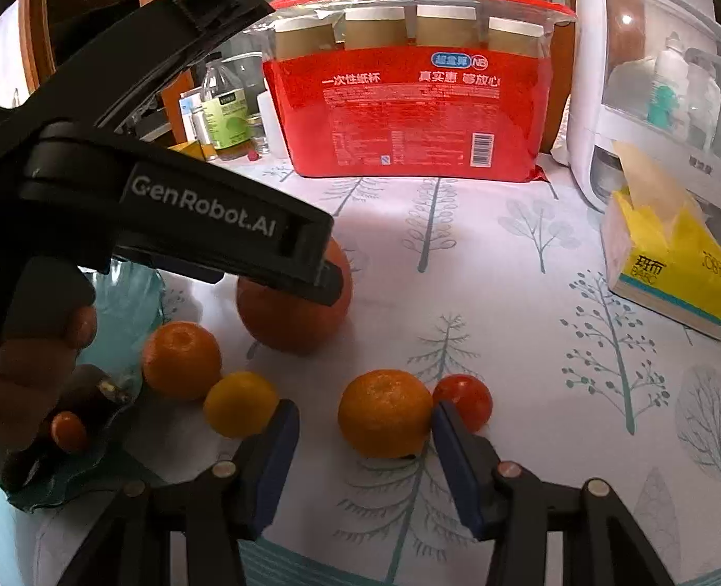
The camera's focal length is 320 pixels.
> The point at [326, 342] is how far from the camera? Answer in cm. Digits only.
18.0
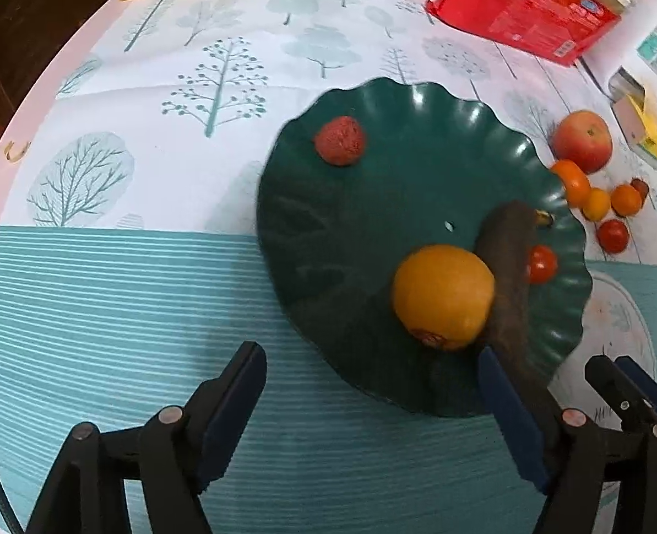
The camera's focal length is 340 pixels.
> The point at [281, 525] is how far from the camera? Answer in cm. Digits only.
14.3
